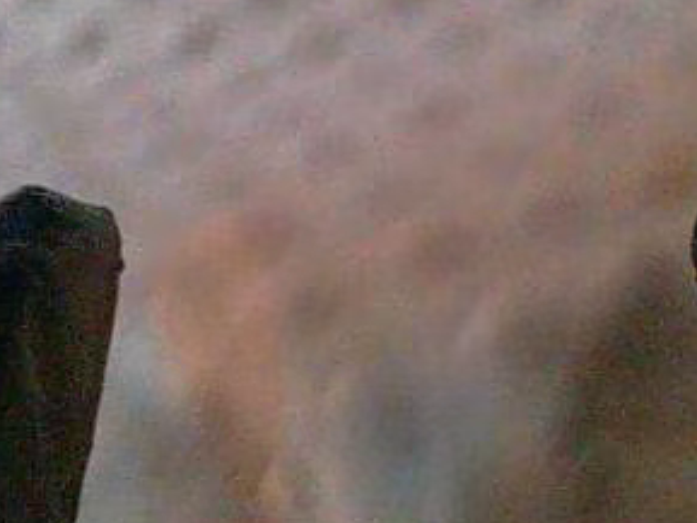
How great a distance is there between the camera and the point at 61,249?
3.31 inches

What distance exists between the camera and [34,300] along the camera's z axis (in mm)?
77

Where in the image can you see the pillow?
[290,75]

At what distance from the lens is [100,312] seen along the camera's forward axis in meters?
0.098

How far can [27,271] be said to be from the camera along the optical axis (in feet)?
0.253

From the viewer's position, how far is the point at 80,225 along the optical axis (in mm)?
92

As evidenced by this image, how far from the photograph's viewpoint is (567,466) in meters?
0.101

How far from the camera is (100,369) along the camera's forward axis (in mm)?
96
